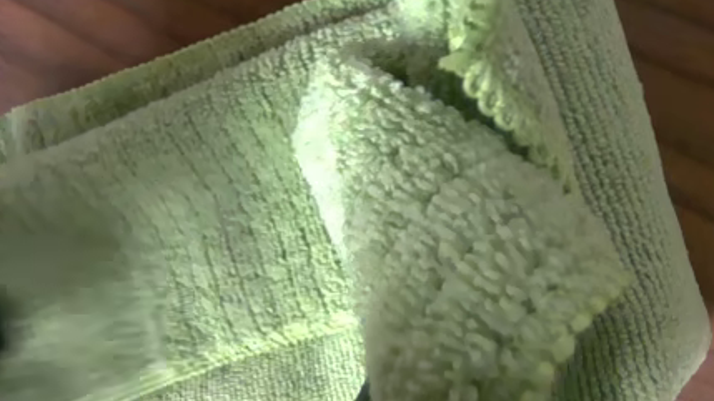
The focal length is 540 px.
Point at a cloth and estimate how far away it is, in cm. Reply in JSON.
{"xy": [345, 200], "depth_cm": 10.4}
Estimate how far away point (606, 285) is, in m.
0.09
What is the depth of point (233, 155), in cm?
13.6
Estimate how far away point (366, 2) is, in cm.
14.2
